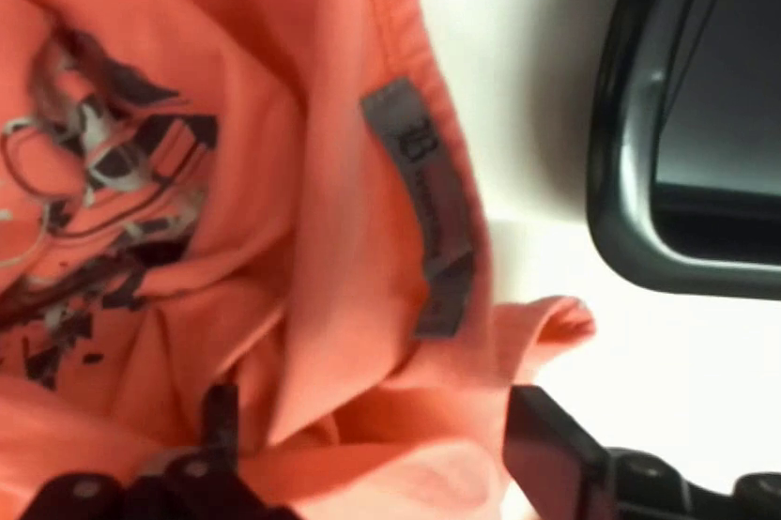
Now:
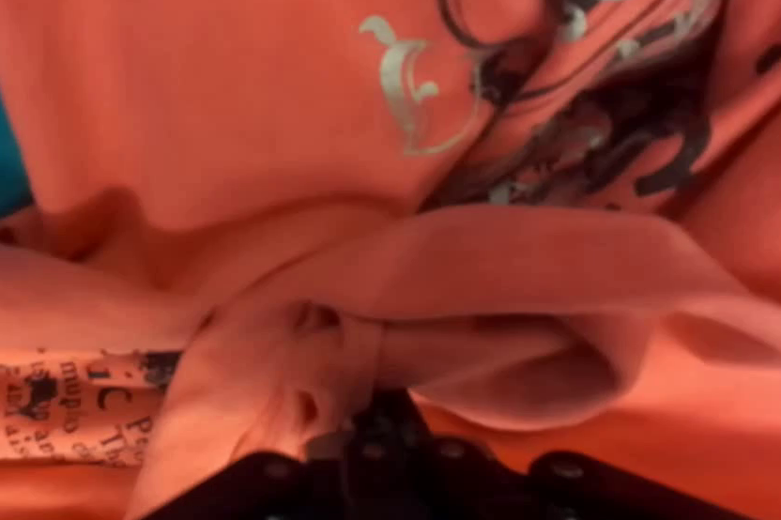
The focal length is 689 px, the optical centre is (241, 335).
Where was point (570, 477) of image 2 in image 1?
on the gripper
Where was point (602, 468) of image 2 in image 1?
on the gripper
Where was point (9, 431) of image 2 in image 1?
out of view
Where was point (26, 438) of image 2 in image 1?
out of view
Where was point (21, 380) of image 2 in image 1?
out of view
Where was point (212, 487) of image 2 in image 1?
on the gripper
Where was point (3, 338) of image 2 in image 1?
out of view
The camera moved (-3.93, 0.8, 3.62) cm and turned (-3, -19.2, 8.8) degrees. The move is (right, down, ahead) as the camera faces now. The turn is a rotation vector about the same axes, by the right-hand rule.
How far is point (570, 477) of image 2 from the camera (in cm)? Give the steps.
Match in image 1: it moves with the camera, so can't triangulate
Depth by eye ≈ 11.7 cm
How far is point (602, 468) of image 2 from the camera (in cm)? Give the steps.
Match in image 1: it moves with the camera, so can't triangulate
Depth by eye ≈ 12.0 cm
